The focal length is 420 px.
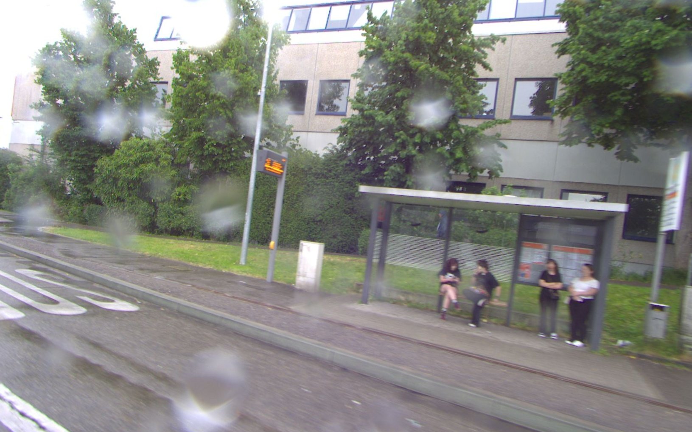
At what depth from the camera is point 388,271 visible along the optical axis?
12.2 meters

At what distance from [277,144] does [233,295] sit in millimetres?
15714

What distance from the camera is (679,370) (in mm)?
7206

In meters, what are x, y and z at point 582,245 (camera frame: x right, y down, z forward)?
(4.69, 0.57, 8.53)

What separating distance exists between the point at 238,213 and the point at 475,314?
12412mm

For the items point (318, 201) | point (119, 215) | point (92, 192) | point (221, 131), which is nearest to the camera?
point (318, 201)

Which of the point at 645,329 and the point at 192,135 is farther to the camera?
the point at 192,135

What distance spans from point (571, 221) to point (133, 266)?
399 inches

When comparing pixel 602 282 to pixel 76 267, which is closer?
pixel 602 282

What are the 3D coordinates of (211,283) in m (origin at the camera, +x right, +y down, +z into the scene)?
(-3.05, 1.48, 9.27)

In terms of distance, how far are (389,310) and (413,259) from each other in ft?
4.61

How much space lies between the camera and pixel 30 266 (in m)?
9.10

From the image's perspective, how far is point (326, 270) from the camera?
40.3ft

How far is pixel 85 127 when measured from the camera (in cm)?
2165

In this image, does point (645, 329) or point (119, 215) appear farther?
point (119, 215)

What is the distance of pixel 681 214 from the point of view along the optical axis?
7.32 meters

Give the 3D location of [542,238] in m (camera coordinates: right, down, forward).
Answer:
(4.03, 0.45, 8.83)

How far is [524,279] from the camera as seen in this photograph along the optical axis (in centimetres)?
893

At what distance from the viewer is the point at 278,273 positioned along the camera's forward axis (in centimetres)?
1197

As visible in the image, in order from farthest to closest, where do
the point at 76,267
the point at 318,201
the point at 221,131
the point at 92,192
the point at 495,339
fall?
the point at 92,192, the point at 221,131, the point at 318,201, the point at 76,267, the point at 495,339

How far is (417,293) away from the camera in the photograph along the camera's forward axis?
10.3 metres

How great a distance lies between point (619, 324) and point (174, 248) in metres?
13.1

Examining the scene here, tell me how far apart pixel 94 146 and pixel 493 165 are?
19823 millimetres
